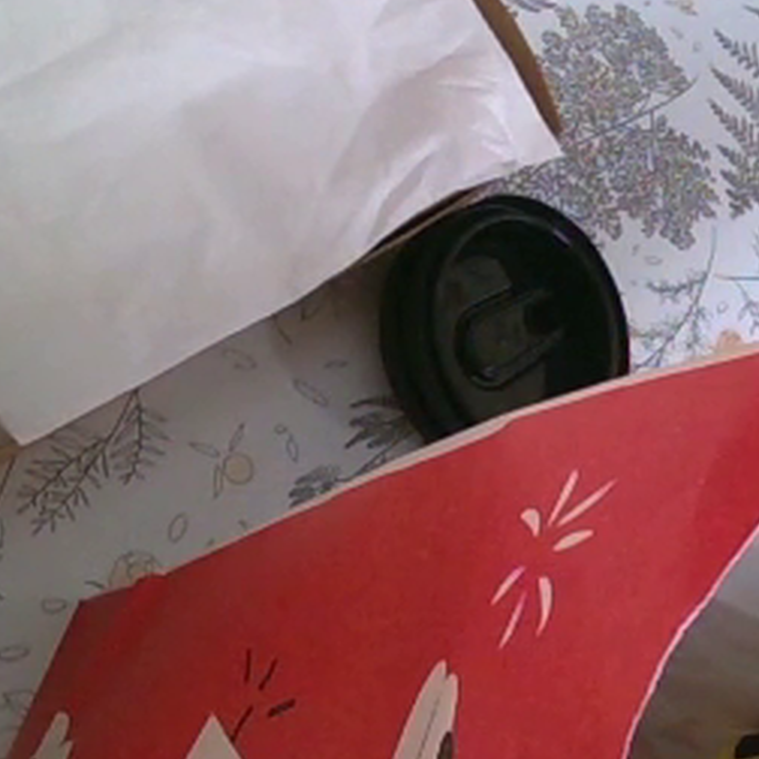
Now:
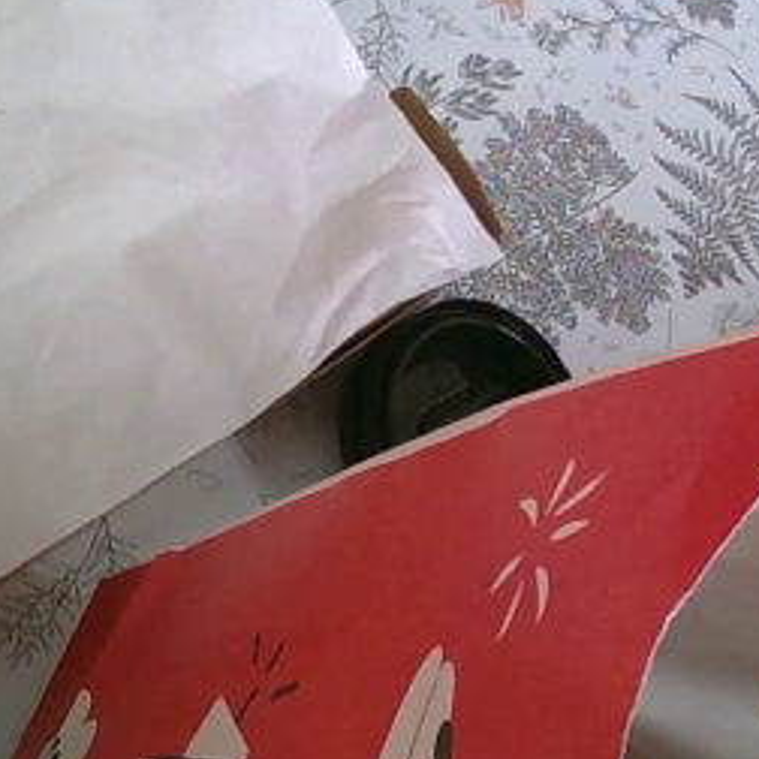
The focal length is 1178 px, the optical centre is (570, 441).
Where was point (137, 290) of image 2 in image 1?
[187, 154]
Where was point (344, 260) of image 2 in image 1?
[403, 142]
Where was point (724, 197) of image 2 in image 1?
out of view
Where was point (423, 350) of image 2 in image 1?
[470, 246]
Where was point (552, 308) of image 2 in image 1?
[598, 215]
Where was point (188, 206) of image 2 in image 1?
[244, 70]
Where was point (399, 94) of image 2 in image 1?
out of view
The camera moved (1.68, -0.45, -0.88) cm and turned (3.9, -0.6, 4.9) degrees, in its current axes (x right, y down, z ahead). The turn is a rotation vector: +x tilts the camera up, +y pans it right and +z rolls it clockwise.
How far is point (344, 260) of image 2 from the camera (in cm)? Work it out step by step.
In image 1: (403, 142)
Lens distortion: small
Without the rotation = (403, 142) rotated by (-3.9, 0.6, -4.9) degrees = (397, 241)
Parallax in x = 397 - 344 = 53 px
Pixels from centre = 397 - 570 = -173 px
Depth = (focal length · move right - pixels from centre · move ahead) / parallax = (1178 · 1.68 - (-173) · (-0.88)) / 53 = (1979.04 - 152.24) / 53 = 1826.8 / 53 = 34.5 cm
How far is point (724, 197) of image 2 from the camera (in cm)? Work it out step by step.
In image 1: out of view, so can't triangulate
Estimated depth ≈ 55.9 cm
